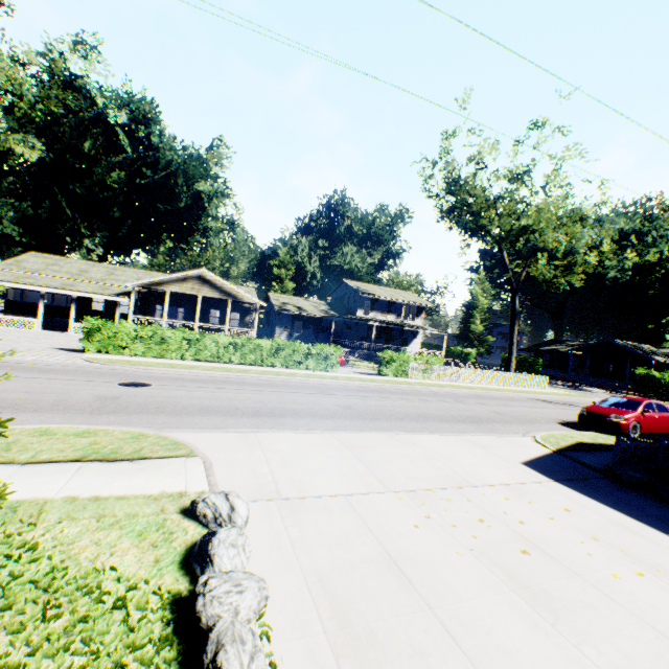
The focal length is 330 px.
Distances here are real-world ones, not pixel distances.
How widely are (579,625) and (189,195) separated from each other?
62956mm

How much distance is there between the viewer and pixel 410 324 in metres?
43.7

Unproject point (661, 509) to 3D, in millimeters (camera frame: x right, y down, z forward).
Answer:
(7080, 3795, 7250)

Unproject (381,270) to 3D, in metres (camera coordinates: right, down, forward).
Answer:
(8.52, -11.78, 61.28)

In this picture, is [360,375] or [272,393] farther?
[360,375]

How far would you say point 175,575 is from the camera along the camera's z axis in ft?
12.3

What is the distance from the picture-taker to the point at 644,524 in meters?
6.46

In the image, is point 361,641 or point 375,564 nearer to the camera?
point 361,641

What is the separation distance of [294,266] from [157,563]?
5613 centimetres

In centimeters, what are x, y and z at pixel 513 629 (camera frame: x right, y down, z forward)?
(192, 317, 359)

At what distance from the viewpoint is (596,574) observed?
15.5 ft

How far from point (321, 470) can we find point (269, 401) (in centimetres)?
590

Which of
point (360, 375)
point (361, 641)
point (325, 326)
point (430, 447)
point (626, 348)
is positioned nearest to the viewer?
point (361, 641)

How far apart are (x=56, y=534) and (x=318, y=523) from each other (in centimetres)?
335

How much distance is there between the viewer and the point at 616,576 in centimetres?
472

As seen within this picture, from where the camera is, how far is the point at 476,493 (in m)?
6.84

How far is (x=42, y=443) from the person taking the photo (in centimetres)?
636

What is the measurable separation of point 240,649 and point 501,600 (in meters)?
3.11

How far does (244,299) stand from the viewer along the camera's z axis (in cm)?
3027

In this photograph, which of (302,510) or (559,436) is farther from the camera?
(559,436)

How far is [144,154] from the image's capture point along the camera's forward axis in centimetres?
5434

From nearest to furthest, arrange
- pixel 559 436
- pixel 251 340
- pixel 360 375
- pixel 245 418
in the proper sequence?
pixel 245 418 → pixel 559 436 → pixel 251 340 → pixel 360 375

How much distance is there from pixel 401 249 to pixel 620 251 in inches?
1642
